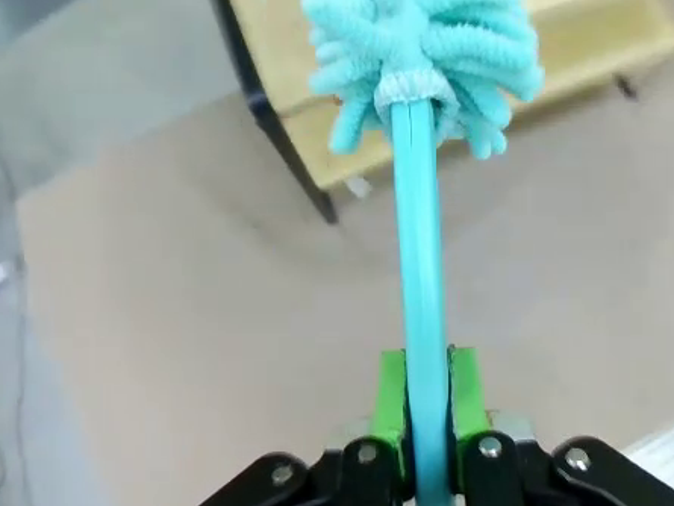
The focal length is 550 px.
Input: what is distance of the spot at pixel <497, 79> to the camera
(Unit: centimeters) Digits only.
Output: 11.8
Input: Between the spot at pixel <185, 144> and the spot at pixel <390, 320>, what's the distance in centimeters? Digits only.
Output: 32.3
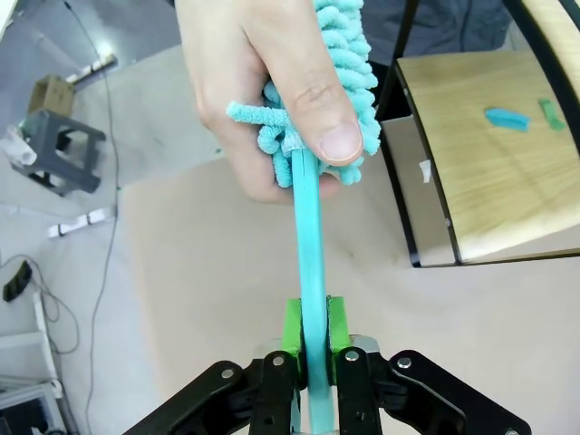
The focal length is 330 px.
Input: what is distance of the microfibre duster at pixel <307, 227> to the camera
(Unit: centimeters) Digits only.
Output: 12.3
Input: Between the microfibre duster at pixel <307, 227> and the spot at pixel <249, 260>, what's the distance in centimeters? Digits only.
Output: 31.7
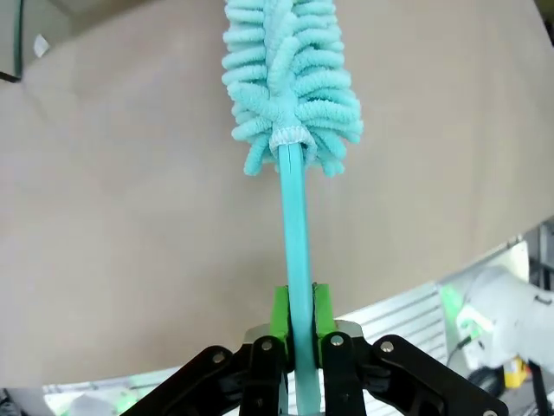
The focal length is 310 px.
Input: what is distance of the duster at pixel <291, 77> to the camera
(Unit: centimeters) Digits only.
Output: 11.4
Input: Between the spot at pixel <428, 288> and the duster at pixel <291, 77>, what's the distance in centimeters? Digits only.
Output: 50.6
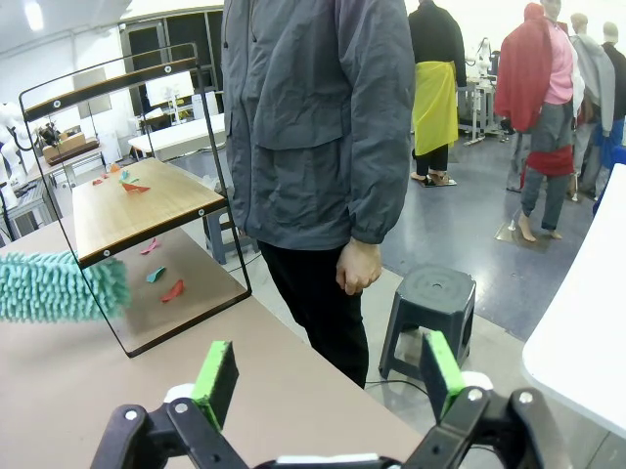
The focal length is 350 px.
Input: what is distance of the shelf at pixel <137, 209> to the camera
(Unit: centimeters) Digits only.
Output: 45.1
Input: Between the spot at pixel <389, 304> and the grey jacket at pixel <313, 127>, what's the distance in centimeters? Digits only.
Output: 128.0
